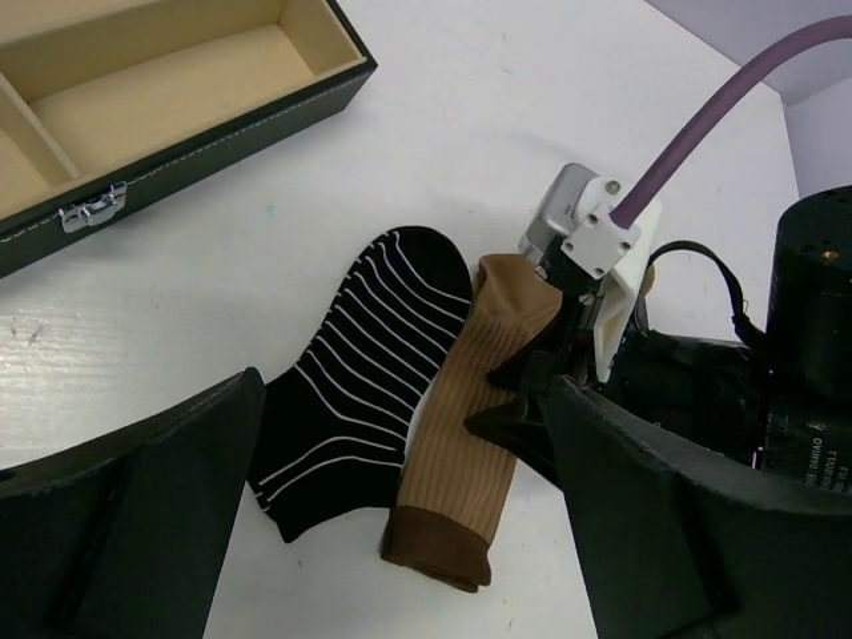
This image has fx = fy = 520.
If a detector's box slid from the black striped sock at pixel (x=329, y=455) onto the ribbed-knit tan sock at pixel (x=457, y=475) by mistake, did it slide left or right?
right
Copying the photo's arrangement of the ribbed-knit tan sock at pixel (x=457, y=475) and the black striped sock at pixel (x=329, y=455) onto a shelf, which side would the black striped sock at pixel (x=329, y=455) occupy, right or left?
left
